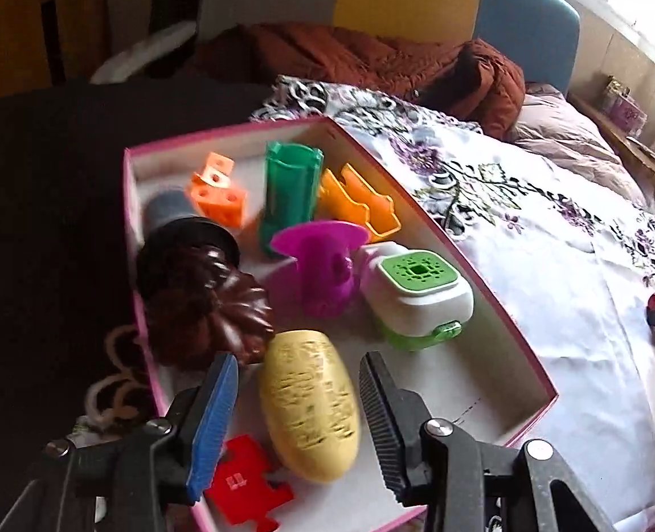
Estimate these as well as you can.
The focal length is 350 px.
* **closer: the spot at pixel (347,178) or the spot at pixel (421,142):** the spot at pixel (347,178)
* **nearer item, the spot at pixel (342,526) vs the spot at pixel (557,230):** the spot at pixel (342,526)
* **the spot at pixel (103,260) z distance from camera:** 0.20 metres
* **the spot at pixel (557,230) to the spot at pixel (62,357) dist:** 0.46 metres
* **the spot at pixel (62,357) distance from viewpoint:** 0.16 metres
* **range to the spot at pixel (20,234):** 0.20 metres
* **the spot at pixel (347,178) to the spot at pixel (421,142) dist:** 0.18 metres
